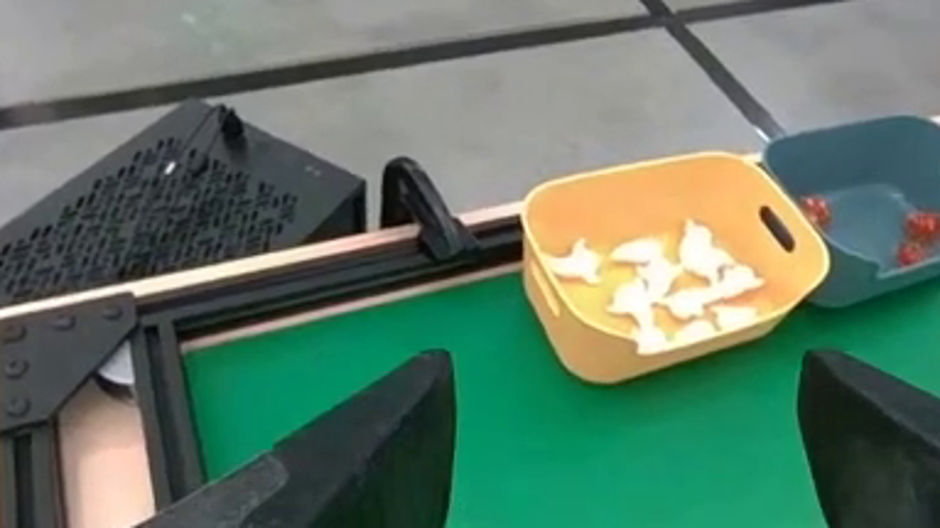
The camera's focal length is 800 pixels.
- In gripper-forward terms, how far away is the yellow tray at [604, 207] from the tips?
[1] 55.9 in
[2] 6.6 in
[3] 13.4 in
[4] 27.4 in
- 3
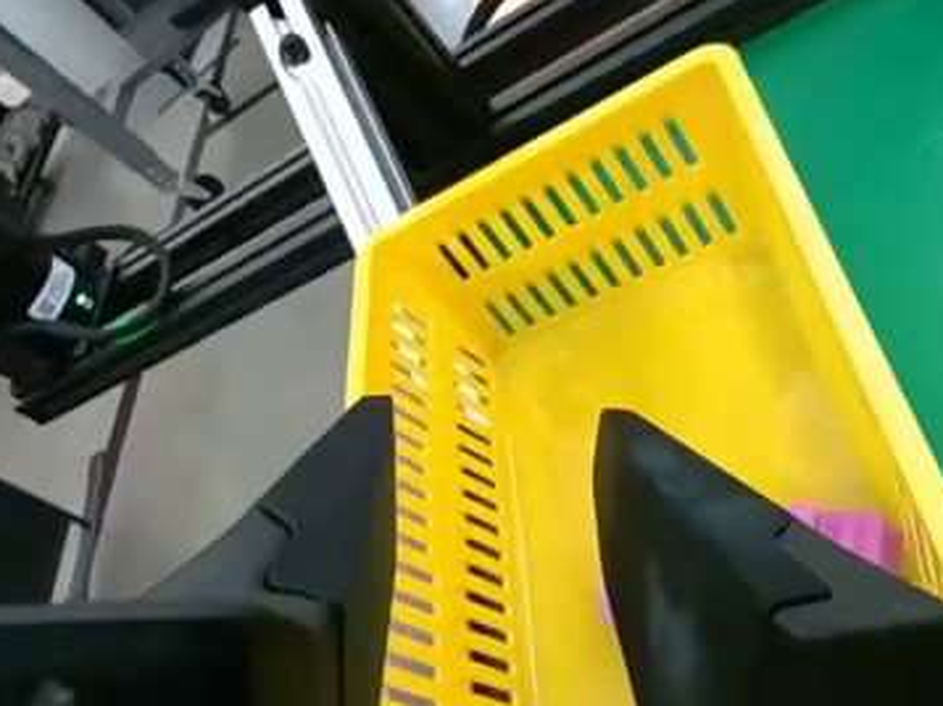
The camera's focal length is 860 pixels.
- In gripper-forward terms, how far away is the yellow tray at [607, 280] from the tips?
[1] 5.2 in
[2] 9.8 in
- 1
